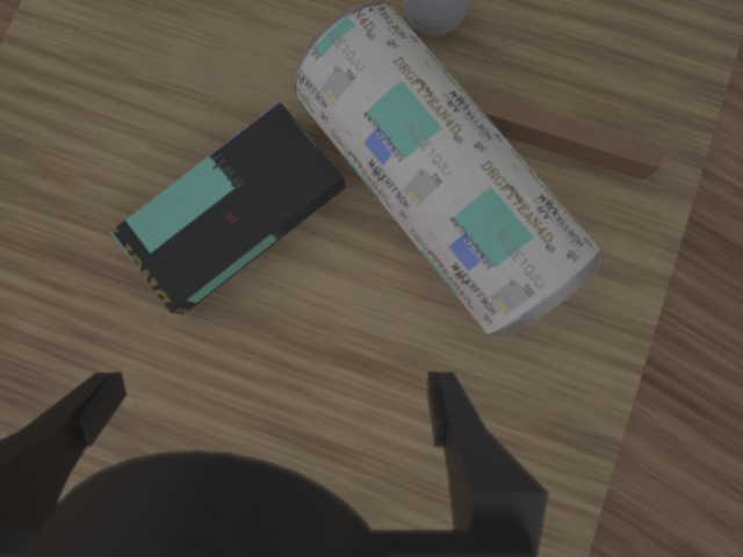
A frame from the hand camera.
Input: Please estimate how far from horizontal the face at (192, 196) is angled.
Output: 0 deg
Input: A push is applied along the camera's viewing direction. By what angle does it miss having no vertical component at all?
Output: 83 deg
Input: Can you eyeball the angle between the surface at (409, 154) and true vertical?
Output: 63 deg
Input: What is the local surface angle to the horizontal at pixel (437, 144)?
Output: 5 deg
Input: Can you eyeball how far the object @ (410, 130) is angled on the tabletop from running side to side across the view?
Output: 52 deg
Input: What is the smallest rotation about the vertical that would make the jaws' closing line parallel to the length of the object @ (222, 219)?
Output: 39 deg
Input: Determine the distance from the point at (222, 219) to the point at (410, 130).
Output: 0.09 meters
